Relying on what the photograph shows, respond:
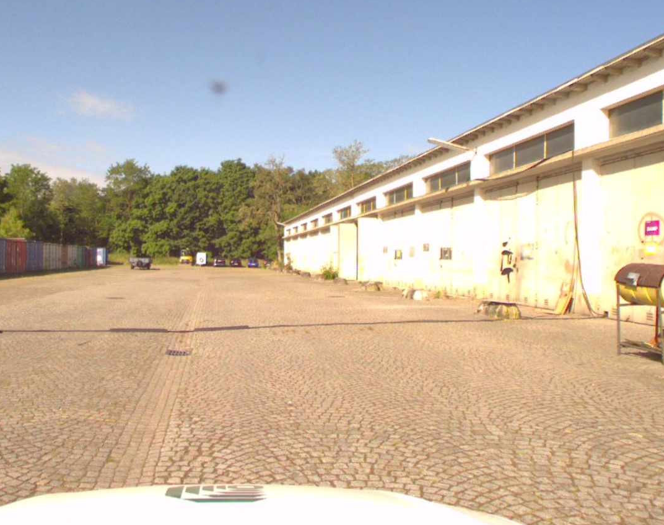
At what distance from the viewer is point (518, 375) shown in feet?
26.7

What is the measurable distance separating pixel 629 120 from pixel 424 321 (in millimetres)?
6261

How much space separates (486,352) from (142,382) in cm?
536

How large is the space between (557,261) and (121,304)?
1259 cm

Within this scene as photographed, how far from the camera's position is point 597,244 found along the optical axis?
15721mm

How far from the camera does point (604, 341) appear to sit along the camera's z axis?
1148cm

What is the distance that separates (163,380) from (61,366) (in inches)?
65.4

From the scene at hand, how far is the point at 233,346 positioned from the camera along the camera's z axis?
10.6 metres

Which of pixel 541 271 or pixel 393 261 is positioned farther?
pixel 393 261

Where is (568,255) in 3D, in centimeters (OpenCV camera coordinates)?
(573, -19, 1691)

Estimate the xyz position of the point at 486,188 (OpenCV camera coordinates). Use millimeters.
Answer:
(4825, -2450, 21506)

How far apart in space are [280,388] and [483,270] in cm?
1539

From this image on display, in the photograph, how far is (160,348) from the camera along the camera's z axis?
1047 centimetres

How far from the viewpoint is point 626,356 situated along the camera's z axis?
9.79m

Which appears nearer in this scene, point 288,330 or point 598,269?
point 288,330

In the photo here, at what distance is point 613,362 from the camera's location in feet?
30.5

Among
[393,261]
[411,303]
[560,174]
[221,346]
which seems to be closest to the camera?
[221,346]

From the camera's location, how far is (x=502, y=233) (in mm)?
20351

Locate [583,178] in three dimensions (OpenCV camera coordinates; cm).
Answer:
(580, -199, 1611)

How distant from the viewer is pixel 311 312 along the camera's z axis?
16.9m

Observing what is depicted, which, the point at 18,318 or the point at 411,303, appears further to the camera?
the point at 411,303

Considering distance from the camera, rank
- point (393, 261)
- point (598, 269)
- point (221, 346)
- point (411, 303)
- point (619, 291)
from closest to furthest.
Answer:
1. point (619, 291)
2. point (221, 346)
3. point (598, 269)
4. point (411, 303)
5. point (393, 261)

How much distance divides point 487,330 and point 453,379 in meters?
5.31
